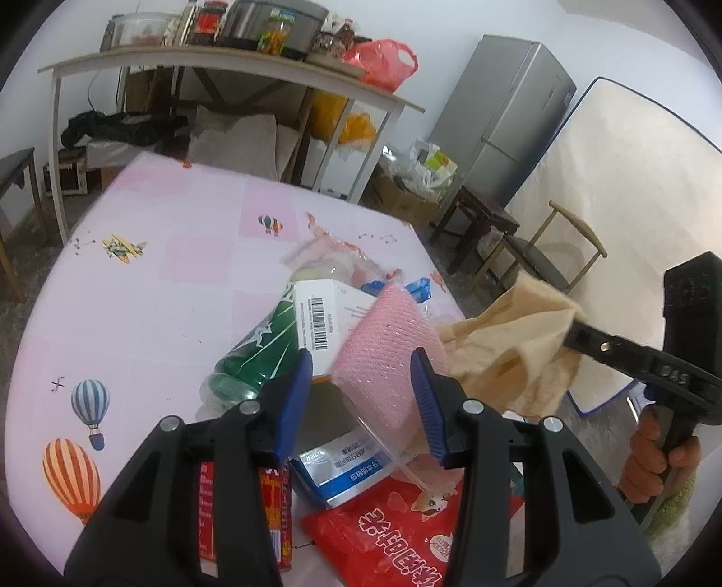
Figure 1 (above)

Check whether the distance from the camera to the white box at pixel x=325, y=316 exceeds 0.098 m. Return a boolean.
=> true
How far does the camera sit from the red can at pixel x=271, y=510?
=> 0.106 m
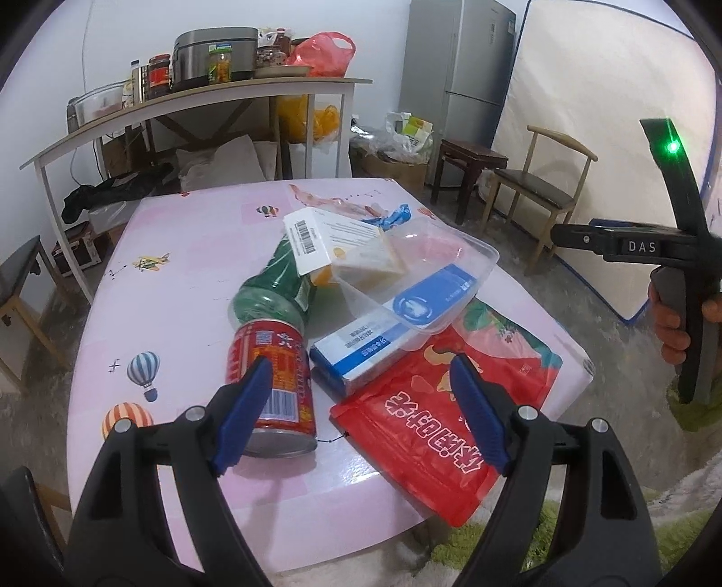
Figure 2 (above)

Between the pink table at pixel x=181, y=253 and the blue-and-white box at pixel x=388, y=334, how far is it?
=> 0.331 m
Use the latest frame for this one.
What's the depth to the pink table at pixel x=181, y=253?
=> 0.351 m
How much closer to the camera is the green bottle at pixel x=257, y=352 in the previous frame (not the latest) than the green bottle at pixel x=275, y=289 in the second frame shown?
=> 0.041 m
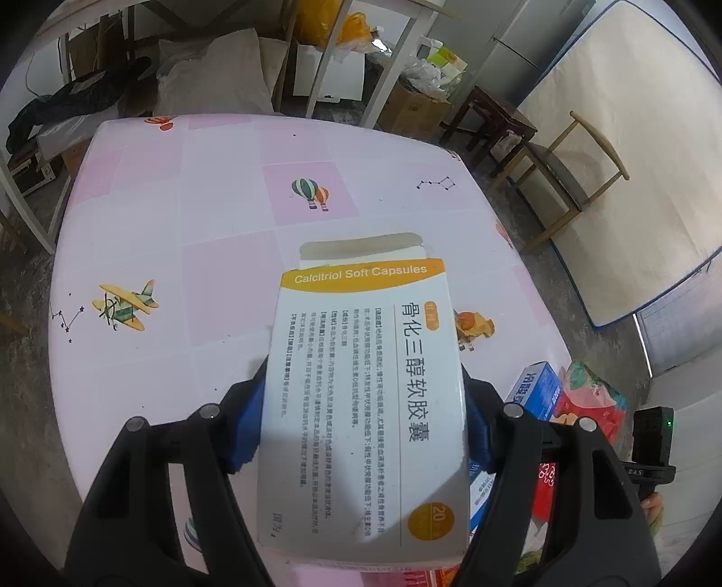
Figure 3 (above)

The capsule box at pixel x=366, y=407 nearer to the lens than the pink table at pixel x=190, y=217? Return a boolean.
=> true
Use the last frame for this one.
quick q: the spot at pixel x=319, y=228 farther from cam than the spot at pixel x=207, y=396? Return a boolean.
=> true
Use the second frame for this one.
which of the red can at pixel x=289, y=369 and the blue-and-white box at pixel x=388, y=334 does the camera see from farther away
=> the blue-and-white box
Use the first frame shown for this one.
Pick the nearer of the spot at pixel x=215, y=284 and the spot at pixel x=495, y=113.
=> the spot at pixel x=215, y=284
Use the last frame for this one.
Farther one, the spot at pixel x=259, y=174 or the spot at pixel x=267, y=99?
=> the spot at pixel x=267, y=99
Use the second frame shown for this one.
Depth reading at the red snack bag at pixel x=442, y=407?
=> 0.212 m
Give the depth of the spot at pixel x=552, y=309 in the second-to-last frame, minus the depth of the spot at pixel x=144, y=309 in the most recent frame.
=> 0.864 m
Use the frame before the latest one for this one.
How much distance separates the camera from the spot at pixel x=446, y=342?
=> 0.265 m
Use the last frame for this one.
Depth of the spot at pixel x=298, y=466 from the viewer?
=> 0.081 m
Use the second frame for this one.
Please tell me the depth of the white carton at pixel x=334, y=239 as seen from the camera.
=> 0.249 m
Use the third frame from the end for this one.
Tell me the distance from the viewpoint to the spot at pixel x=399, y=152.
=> 1.676 m
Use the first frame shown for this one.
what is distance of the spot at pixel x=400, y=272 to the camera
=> 0.438 m
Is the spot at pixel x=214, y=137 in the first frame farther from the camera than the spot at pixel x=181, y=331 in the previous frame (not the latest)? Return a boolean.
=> true
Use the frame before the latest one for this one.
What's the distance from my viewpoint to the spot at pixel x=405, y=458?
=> 0.173 m
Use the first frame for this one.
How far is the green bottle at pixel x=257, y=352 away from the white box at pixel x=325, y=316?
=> 0.053 m
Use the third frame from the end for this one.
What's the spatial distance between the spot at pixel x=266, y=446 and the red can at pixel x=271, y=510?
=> 0.091 m
